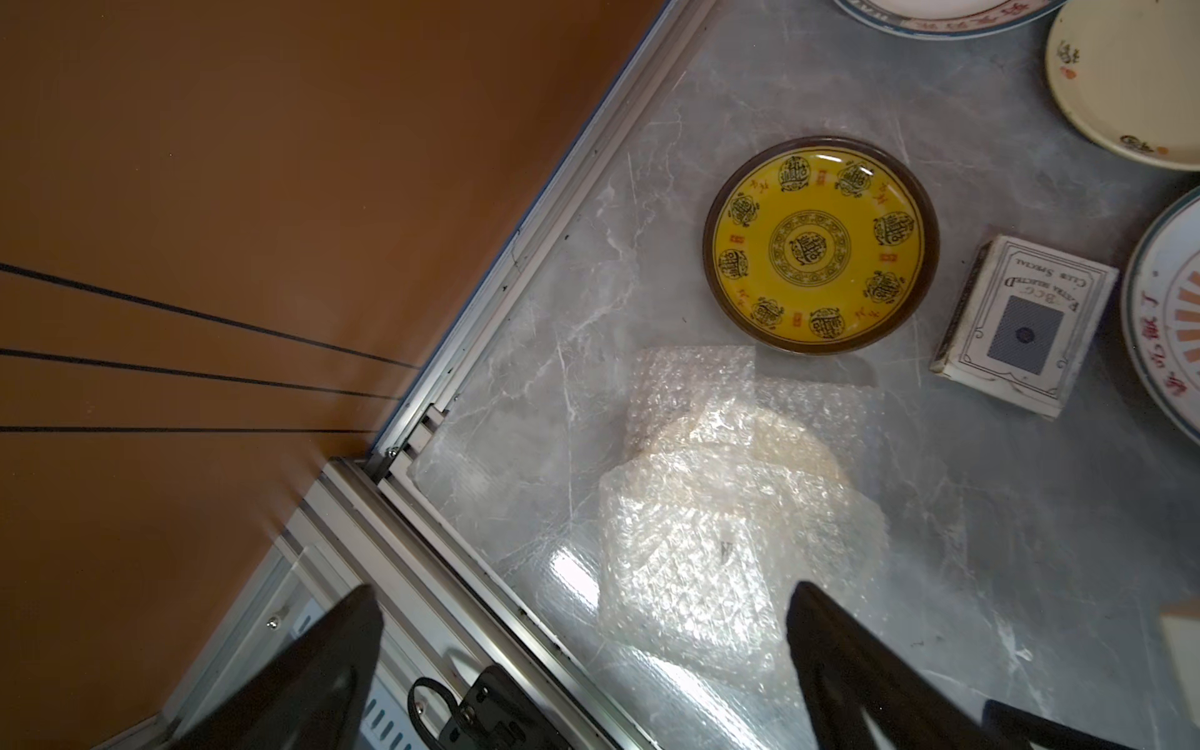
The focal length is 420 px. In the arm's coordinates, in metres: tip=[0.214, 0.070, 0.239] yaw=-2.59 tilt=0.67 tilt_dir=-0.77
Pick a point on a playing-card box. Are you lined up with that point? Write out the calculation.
Playing-card box: pixel (1025, 324)
Spot straight below the gripper: (640, 508)
Gap right in the image ≈ 0.236 m
Gap up in the image ≈ 0.103 m
Image right, in the arm's axes = (cos(yaw), sin(yaw)) = (cos(-2.59), sin(-2.59)) = (-0.852, -0.524)
Image up, in the arm's axes = (-sin(yaw), cos(yaw)) = (0.524, -0.852)
Move = gap right · image right + gap up · image up = 0.236 · (-0.852, -0.524) + 0.103 · (0.524, -0.852) = (-0.147, -0.211) m
New position = tip + move = (0.214, 0.070) + (-0.147, -0.211) = (0.067, -0.141) m
Distance to move = √((-0.147)² + (-0.211)²) = 0.257 m
Lined up (within 0.02 m)? 0.257 ≥ 0.02, so no
